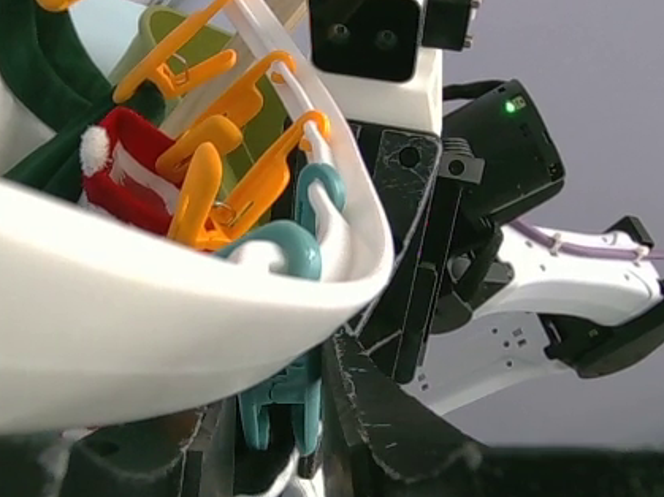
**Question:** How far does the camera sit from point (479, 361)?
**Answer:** Roughly 55.8 cm from the viewpoint.

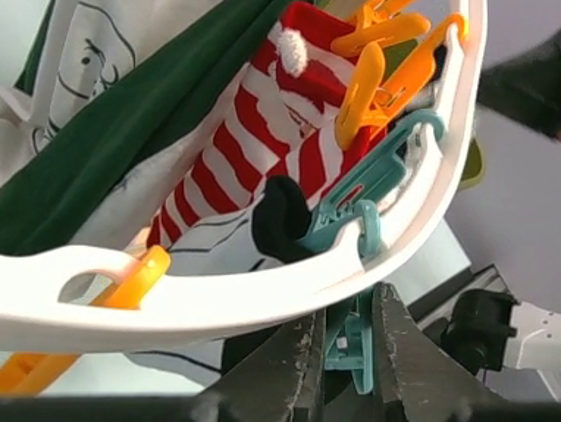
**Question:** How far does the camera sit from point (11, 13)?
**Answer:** Roughly 58.7 cm from the viewpoint.

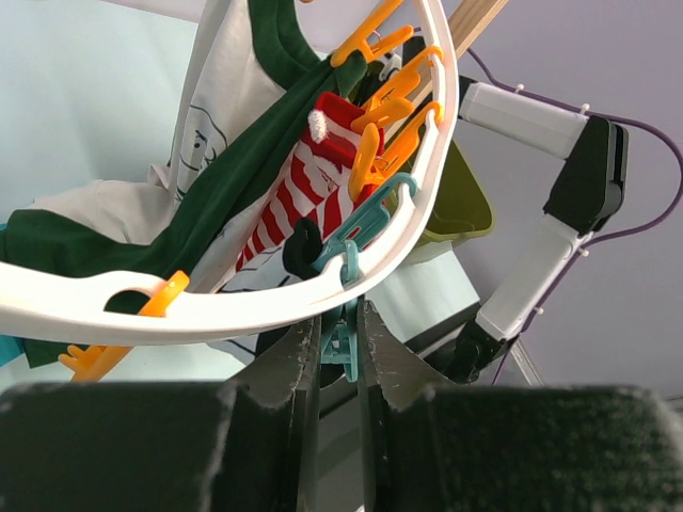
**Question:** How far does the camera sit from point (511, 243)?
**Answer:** Roughly 86.0 cm from the viewpoint.

